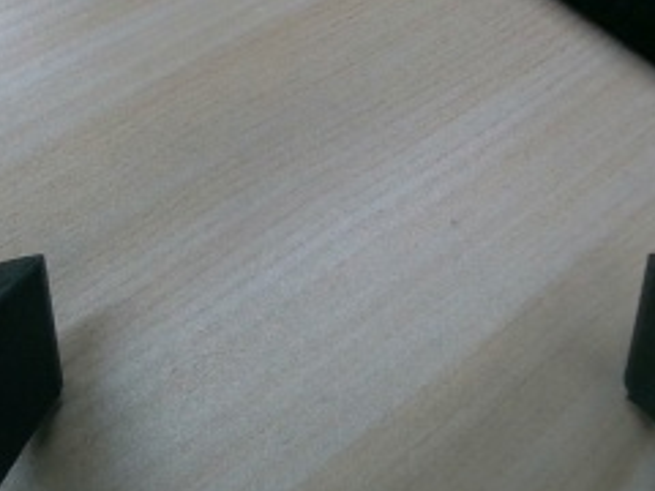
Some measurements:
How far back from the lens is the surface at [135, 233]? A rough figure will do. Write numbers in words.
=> Four inches
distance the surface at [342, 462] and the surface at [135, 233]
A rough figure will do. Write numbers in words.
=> Two inches
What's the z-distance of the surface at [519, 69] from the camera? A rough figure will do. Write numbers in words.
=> Five inches
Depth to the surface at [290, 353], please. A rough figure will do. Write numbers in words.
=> Four inches
